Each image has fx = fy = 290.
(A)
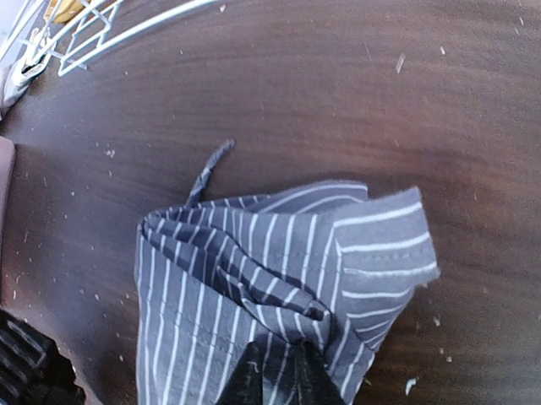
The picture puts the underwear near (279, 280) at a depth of 10.0 centimeters.
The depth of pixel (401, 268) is 8.6 centimeters.
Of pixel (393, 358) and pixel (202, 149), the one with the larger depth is pixel (202, 149).
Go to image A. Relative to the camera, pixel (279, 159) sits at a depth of 11.3 centimeters.
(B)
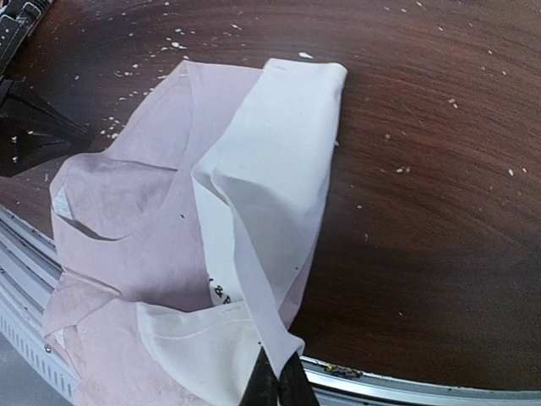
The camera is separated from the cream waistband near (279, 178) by 15.5 centimeters.
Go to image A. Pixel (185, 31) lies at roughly 15.0 centimeters from the camera.
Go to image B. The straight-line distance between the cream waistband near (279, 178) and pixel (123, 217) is 11.7 centimeters.
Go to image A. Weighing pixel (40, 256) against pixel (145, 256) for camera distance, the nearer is pixel (145, 256).
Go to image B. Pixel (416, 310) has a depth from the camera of 14.2 centimeters.
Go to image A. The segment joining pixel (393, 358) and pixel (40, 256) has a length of 25.9 centimeters.
